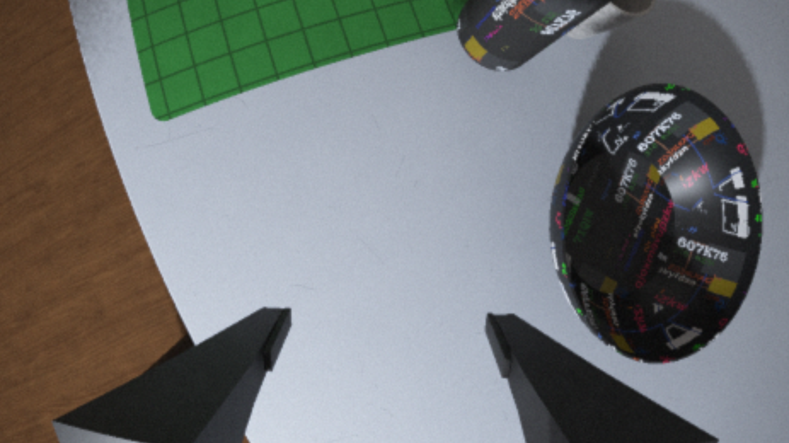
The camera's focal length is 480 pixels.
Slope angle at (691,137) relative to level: 61 degrees
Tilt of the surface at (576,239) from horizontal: 0 degrees
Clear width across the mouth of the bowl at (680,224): 15.7 centimeters
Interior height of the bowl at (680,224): 5.9 centimeters
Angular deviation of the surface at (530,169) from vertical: 90 degrees
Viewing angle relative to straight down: 8 degrees
